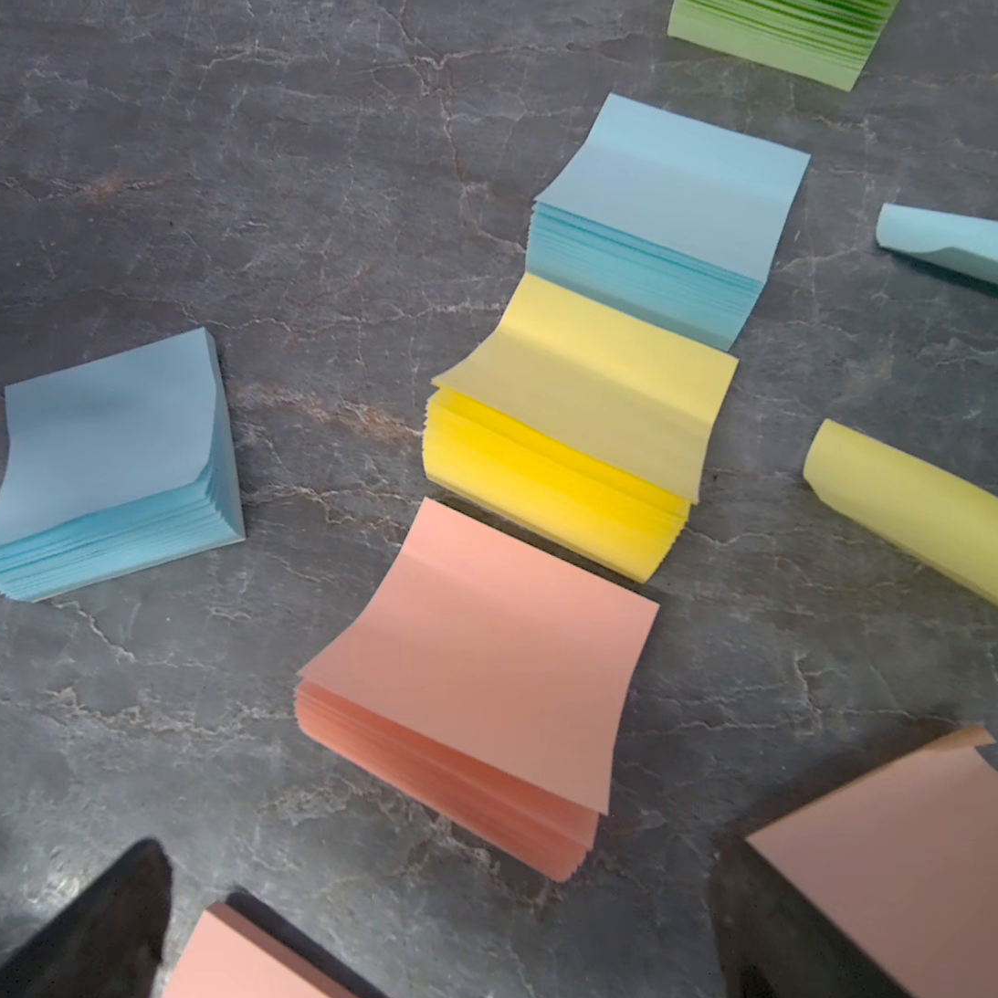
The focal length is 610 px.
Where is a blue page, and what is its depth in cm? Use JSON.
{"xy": [680, 183], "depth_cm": 21.7}
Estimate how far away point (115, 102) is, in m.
0.277
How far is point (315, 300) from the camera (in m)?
0.234
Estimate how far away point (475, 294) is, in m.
0.228
